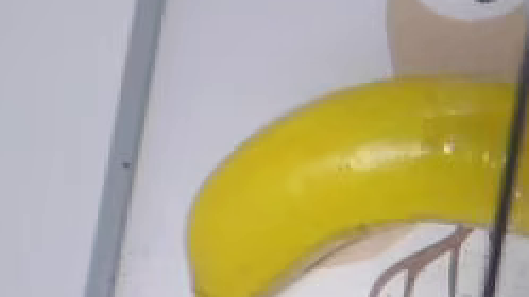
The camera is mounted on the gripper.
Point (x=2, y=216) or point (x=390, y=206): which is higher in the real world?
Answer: It's point (x=390, y=206).
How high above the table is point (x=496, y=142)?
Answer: It's 0.039 m up.
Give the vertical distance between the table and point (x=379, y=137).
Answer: Its height is 0.039 m.
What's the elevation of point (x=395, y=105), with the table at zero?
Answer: Its height is 0.039 m.
